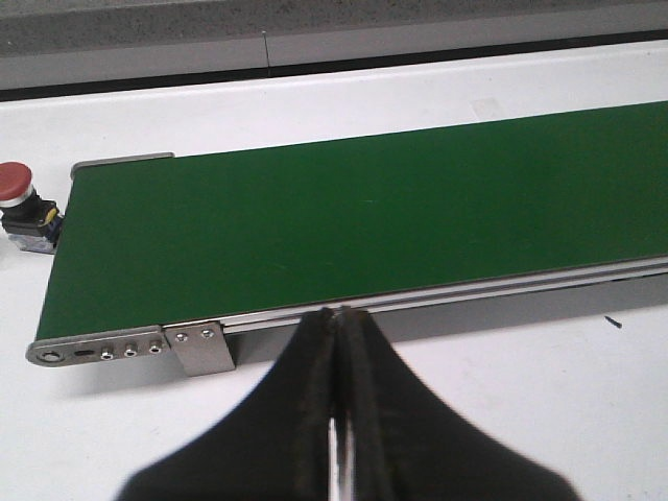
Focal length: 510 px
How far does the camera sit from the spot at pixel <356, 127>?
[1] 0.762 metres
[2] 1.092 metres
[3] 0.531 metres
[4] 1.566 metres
3

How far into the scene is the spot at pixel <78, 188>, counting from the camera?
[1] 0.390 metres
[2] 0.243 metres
1

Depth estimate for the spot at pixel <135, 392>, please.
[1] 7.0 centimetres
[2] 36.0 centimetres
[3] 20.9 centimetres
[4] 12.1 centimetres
2

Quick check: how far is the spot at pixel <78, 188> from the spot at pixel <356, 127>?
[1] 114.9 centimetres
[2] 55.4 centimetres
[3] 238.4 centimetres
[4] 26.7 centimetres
4

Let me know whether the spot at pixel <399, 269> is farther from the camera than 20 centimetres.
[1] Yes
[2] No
1

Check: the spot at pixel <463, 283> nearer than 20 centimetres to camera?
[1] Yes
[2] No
2

